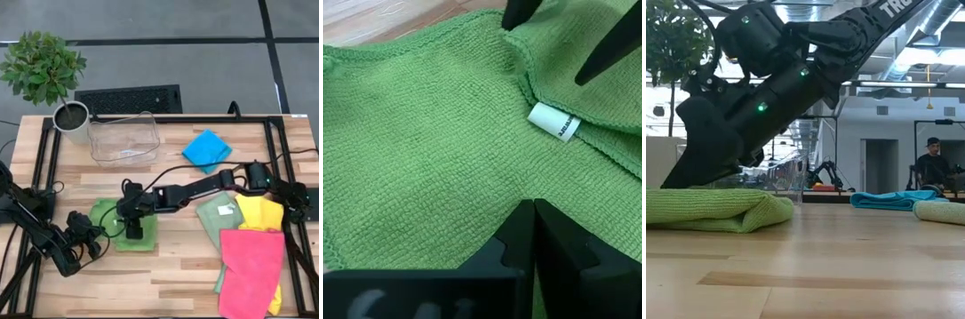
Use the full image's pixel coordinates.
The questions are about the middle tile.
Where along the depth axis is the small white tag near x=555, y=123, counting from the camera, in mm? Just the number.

126

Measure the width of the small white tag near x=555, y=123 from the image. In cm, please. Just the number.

1.1

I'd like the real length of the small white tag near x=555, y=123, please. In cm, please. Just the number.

2.2

